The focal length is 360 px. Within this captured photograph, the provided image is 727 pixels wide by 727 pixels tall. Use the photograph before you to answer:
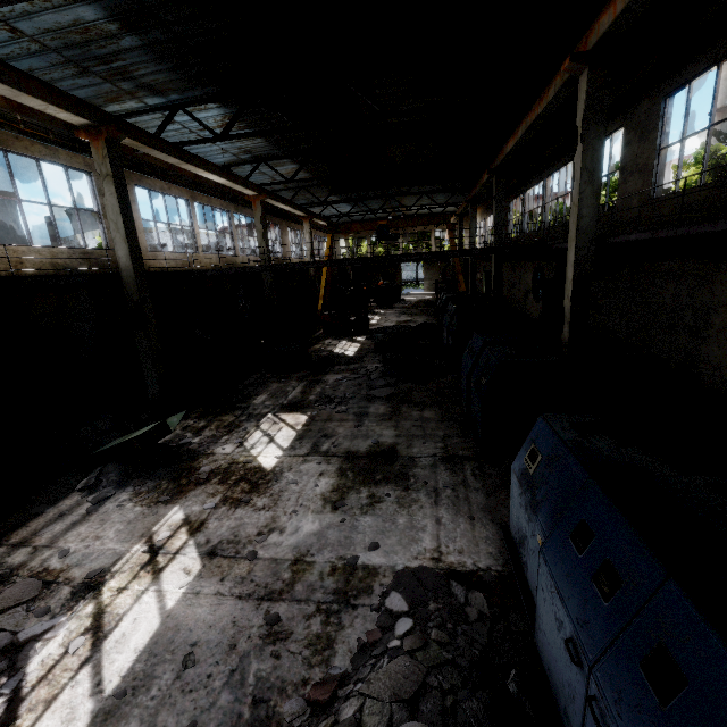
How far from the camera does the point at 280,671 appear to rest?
11.5ft

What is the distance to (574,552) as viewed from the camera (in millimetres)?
2938

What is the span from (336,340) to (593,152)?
44.8 ft

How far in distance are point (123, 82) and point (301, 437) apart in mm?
11959

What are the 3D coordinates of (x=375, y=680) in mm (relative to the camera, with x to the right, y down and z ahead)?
(100, 2660, 3045)

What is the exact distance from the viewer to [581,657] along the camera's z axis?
2.52m

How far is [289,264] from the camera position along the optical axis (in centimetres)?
1368

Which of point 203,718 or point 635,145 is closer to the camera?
point 203,718

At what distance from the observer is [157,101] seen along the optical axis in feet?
40.1

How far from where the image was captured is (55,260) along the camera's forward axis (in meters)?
11.4

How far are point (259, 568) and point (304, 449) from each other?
321 cm

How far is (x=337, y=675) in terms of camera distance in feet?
11.3

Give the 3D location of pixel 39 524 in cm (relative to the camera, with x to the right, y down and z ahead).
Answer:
(-534, 265, 599)

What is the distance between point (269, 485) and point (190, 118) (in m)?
14.3

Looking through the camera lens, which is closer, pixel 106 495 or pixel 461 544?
pixel 461 544

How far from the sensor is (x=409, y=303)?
34531 mm

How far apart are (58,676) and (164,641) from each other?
37.4 inches

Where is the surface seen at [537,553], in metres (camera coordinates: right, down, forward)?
(1.81, 1.97, 3.77)

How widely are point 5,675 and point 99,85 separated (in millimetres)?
14324

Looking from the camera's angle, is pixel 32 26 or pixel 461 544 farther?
pixel 32 26

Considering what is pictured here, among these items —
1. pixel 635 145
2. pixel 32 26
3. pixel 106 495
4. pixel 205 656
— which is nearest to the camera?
pixel 205 656

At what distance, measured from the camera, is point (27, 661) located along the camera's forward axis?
3.77 meters

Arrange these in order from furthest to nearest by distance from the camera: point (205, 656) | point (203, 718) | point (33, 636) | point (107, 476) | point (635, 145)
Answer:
point (635, 145)
point (107, 476)
point (33, 636)
point (205, 656)
point (203, 718)
